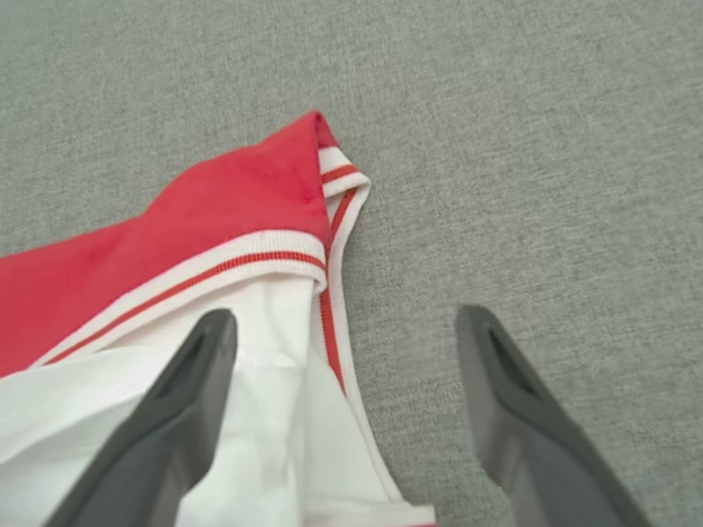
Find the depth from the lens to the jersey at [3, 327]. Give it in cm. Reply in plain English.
It's 18.1 cm away.
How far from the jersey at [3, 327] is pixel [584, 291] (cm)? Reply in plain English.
~18.9 cm
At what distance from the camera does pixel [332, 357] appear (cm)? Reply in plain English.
About 16.2 cm.
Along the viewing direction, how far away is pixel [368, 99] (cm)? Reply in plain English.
Pixel [368, 99] sits about 20.8 cm away.
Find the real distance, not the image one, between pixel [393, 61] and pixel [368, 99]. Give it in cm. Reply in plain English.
Somewhere around 1.9 cm.
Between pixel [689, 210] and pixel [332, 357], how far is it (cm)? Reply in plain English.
Around 11.5 cm.
